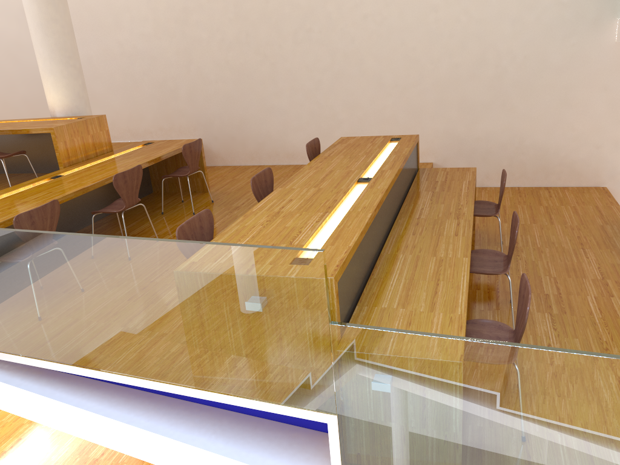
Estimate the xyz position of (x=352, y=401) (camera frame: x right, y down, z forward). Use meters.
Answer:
(0.18, 0.72, 2.28)

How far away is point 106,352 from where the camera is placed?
2.76 m

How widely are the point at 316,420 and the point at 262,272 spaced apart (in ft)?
2.39

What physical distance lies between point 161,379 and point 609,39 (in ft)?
18.1

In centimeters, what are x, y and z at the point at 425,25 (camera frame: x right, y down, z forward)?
(129, -232, 602)

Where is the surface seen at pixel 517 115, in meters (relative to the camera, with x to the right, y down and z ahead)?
(2.35, -1.32, 6.07)

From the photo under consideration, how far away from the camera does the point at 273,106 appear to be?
688 cm

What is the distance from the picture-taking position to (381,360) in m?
2.15

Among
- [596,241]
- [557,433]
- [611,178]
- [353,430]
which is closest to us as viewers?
[557,433]

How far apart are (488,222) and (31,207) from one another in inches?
158

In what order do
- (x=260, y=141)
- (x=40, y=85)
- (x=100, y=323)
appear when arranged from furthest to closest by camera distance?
(x=40, y=85)
(x=260, y=141)
(x=100, y=323)

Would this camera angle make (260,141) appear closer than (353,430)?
No

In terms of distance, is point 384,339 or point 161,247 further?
point 161,247

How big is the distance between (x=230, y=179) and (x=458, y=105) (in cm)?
285

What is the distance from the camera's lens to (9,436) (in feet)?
22.7

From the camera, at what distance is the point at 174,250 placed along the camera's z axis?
235 cm

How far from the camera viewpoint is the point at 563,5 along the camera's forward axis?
219 inches

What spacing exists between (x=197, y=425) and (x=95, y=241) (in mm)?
1094

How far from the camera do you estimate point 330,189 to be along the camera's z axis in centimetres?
353

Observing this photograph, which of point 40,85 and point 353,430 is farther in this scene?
point 40,85

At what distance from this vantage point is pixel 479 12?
5818mm

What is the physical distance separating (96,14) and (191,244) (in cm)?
614

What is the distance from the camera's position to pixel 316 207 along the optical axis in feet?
10.4
